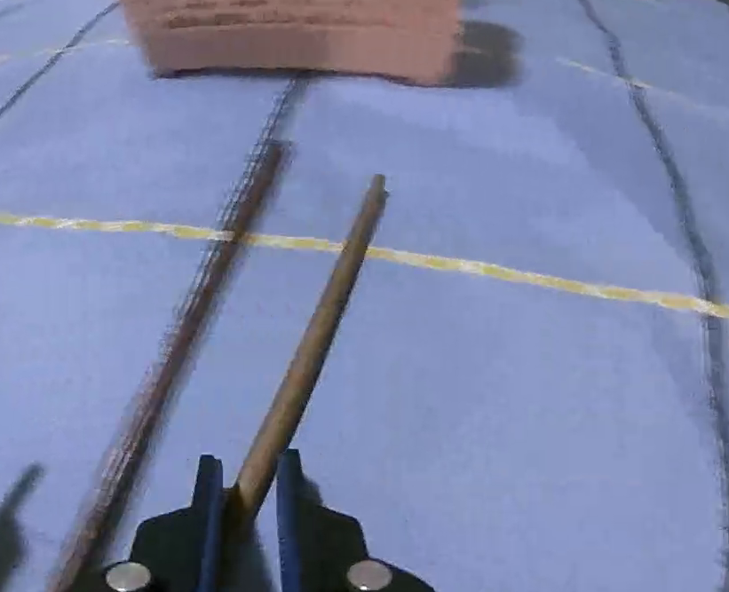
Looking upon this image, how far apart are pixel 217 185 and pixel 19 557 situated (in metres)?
0.140

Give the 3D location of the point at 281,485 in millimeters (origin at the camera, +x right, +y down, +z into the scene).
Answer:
(-16, 39, 106)

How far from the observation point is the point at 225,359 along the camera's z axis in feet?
0.481

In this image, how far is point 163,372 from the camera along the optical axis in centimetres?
14.3

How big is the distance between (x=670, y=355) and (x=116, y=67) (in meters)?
0.286

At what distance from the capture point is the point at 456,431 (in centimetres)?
13.4

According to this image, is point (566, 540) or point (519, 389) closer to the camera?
point (566, 540)

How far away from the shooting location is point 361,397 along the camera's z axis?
140 mm

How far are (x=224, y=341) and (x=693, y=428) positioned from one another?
5.43 inches

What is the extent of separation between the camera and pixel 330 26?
0.216 meters

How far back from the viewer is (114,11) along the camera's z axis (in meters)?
0.314

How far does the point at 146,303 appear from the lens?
0.517 ft

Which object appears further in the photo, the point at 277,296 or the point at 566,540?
the point at 277,296

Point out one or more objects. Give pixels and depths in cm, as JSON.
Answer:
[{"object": "chopstick", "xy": [315, 348], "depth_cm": 14.7}]

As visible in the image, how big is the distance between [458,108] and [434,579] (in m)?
0.179

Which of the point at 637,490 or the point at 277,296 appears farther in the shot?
the point at 277,296

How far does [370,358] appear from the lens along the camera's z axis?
14.7 cm

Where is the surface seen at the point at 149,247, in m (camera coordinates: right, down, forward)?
(-0.071, -0.017, 0.172)
